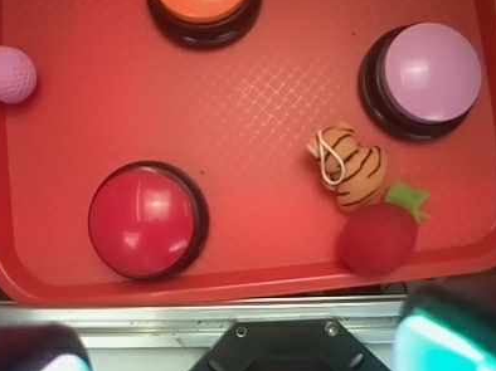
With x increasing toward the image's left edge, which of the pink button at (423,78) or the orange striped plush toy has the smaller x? the pink button
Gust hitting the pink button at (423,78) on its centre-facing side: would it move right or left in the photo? right
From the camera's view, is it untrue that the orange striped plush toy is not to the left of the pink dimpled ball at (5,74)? no
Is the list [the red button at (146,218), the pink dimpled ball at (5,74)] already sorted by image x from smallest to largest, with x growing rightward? no
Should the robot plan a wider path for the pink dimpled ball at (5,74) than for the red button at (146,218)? no
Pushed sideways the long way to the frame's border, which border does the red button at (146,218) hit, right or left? right
